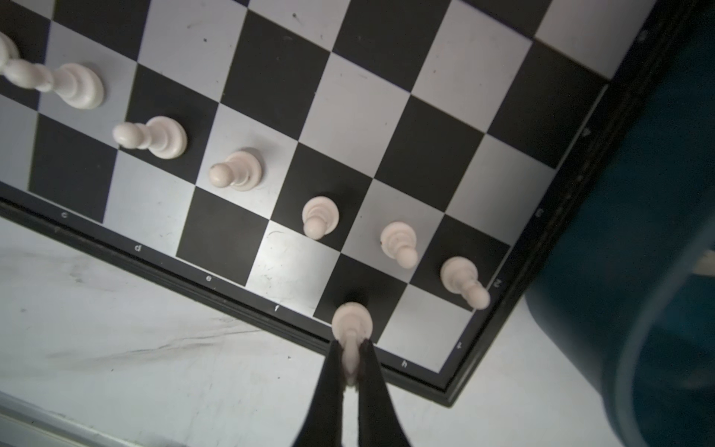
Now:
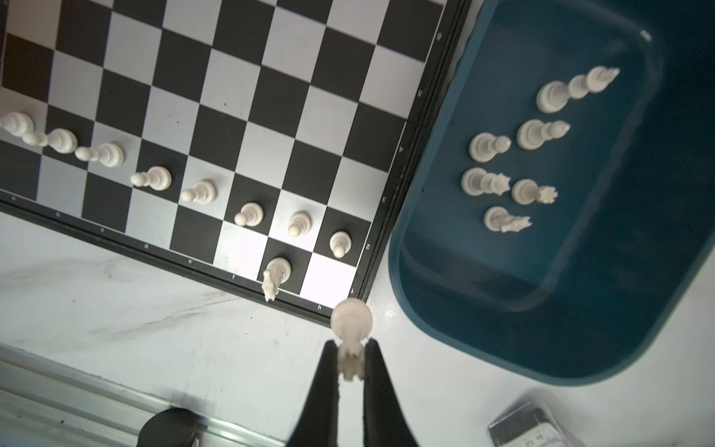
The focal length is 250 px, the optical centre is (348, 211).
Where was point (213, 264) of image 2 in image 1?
[247, 286]
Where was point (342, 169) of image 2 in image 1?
[481, 155]
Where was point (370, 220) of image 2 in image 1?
[509, 243]
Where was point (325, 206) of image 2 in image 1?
[442, 213]
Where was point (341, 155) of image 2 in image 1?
[484, 132]
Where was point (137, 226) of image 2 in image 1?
[124, 214]
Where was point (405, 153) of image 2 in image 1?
[592, 139]
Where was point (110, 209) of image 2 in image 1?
[77, 182]
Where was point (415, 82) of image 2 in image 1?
[640, 16]
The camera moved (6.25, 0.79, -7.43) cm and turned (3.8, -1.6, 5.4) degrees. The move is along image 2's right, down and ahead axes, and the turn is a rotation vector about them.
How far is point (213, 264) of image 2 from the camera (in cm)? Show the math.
In image 1: (247, 286)
Lens distortion: small
Corrected for the turn = (247, 286) rotated by (-3.8, 1.6, -5.4) degrees = (261, 313)
Shift in y = 313 - 264 = 49 px
Pixels from centre = 313 - 211 = 102 px
Depth = (focal length * move down - pixels from centre * move ahead) / shift = (250 * 0.79 - 102 * (-7.43)) / 49 = (197.5 - (-757.86)) / 49 = 955.36 / 49 = 19.5 cm
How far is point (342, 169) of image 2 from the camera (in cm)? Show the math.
In image 1: (481, 155)
Lens distortion: small
Corrected for the turn = (481, 155) rotated by (-3.8, 1.6, -5.4) degrees = (483, 159)
Shift in x = 483 - 342 = 141 px
Pixels from centre = 483 - 348 = 135 px
Depth = (focal length * move right - pixels from centre * move ahead) / shift = (250 * 6.25 - 135 * (-7.43)) / 141 = (1562.5 - (-1003.05)) / 141 = 2565.55 / 141 = 18.2 cm
